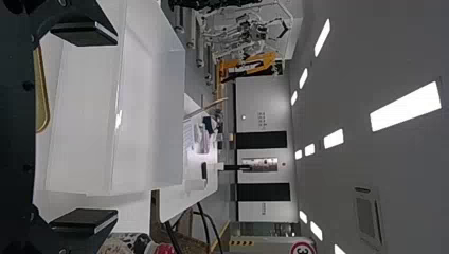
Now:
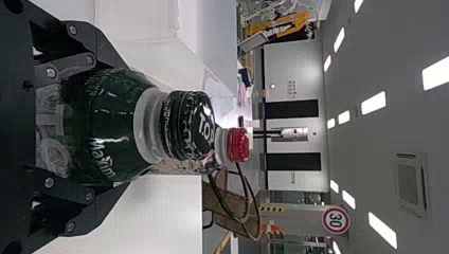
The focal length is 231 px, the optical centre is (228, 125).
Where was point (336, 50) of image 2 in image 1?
[301, 86]
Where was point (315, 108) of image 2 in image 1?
[283, 139]
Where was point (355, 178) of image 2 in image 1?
[321, 209]
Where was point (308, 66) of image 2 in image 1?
[277, 99]
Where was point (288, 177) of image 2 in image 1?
[259, 208]
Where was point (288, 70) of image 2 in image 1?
[258, 102]
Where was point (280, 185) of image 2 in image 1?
[250, 217]
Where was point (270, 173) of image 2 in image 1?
[241, 203]
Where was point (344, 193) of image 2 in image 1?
[312, 224]
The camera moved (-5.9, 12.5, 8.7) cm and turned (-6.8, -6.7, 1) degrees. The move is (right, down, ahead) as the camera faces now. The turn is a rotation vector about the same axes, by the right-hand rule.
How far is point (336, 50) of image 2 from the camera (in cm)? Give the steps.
Match in image 1: (301, 86)
Lens distortion: small
Corrected for the turn = (301, 86) rotated by (6.8, 6.7, -1) degrees = (334, 53)
Disparity in y = 53 − 50 = 3 px, too small to triangulate
Depth ≈ 747.6 cm
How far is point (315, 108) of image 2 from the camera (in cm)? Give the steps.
Match in image 1: (283, 139)
Lens distortion: small
Corrected for the turn = (283, 139) rotated by (6.8, 6.7, -1) degrees = (313, 110)
Disparity in x = 313 − 315 = -2 px, too small to triangulate
Depth ≈ 975.6 cm
